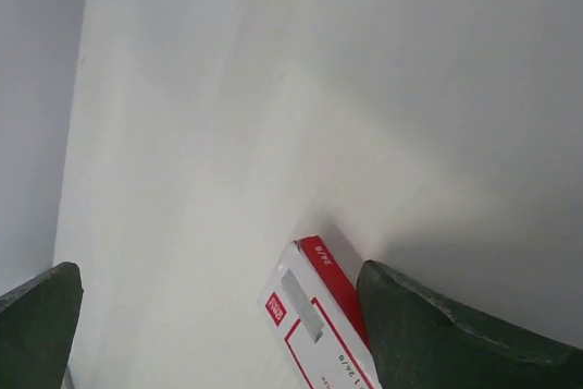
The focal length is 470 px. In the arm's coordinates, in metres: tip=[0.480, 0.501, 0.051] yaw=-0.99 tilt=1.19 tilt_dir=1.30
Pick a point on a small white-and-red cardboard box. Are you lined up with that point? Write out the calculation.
Small white-and-red cardboard box: pixel (312, 313)
Going straight down, the gripper lands at: (291, 259)
Offset right in the image ≈ 0.011 m
Offset up in the image ≈ -0.016 m
Image right, in the arm's axes = (cos(yaw), sin(yaw)) = (cos(-0.99), sin(-0.99)) = (0.549, -0.836)
Image up, in the arm's axes = (-sin(yaw), cos(yaw)) = (0.836, 0.549)
Move = offset right × image right + offset up × image up = 0.011 × (0.549, -0.836) + (-0.016) × (0.836, 0.549) = (-0.007, -0.018) m
Target = tip + move = (0.480, 0.501) + (-0.007, -0.018) = (0.473, 0.483) m
Length of the move = √((-0.007)² + (-0.018)²) = 0.019 m
Lined up (within 0.02 m)? 0.019 < 0.02, so yes
